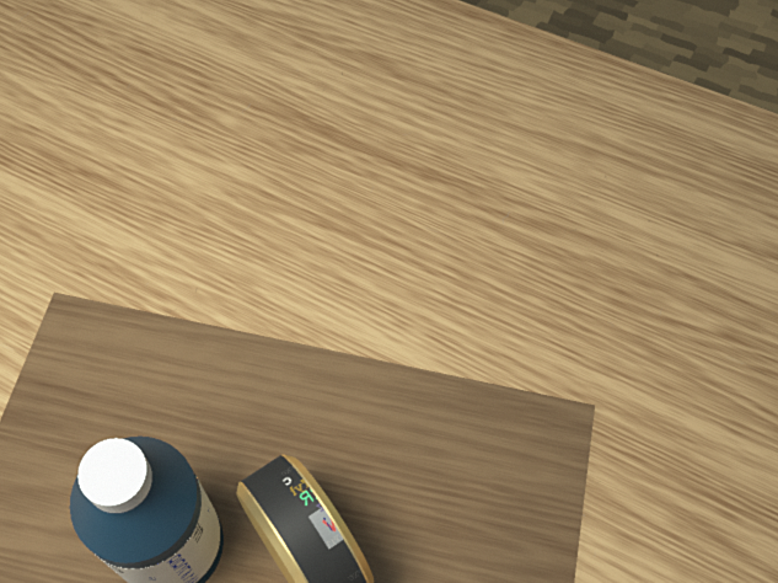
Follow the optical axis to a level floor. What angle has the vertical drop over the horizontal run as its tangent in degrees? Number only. 62
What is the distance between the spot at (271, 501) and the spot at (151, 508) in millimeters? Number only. 63
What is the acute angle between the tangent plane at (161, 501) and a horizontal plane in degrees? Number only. 58
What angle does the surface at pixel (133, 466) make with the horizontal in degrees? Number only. 0
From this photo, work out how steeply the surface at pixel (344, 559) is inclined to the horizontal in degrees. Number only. 40
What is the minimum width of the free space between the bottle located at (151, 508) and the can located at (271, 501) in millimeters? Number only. 15
